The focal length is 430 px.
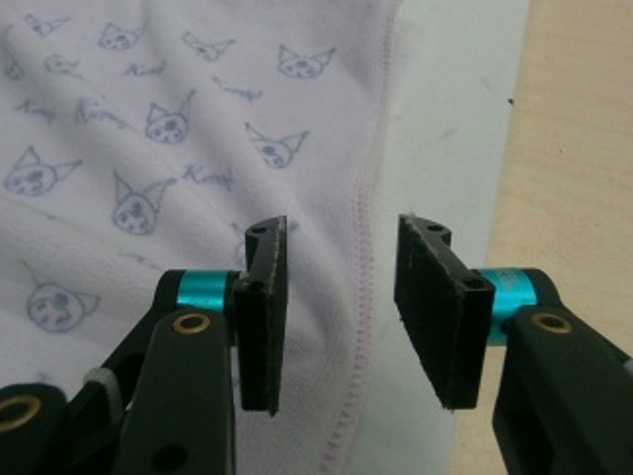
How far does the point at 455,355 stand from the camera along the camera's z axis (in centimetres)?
7.5

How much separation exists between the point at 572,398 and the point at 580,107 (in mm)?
215

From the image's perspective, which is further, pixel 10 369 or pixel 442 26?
pixel 442 26

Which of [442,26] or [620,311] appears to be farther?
[442,26]

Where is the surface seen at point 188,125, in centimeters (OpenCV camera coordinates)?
(-5.1, -4.4, 16.9)

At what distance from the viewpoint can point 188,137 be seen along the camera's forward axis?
6.55 inches

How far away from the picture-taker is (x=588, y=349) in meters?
0.06

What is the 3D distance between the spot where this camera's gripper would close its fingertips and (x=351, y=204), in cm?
3.3

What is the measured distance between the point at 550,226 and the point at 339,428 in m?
0.13

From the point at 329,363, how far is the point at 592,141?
182 millimetres

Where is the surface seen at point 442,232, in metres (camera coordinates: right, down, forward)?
(0.027, -0.001, 0.095)

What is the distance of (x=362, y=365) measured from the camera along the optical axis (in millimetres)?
111

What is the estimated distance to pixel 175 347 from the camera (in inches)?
2.41

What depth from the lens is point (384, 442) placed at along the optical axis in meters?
0.12

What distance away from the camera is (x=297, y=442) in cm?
9.6

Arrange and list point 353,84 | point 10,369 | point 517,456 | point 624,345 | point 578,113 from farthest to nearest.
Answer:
point 578,113, point 353,84, point 624,345, point 10,369, point 517,456

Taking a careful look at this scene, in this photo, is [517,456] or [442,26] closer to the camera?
[517,456]

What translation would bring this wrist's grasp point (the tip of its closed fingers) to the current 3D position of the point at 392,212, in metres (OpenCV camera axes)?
(0.023, -0.015, 0.045)

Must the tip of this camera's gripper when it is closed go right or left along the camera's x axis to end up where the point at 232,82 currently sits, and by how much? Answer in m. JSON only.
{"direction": "left", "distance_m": 0.041}

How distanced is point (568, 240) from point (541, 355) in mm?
135

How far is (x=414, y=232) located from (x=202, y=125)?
108 mm

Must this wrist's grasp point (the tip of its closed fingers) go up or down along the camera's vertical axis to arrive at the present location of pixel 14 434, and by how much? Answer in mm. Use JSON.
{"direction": "down", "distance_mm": 17}

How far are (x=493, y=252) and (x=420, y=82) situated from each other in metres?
0.09

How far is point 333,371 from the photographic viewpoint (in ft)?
0.34

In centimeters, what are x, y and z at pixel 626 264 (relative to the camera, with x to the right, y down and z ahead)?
(11.9, 1.0, 17.0)

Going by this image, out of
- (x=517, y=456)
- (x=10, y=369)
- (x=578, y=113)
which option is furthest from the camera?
(x=578, y=113)

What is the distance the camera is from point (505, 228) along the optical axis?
18.1 cm
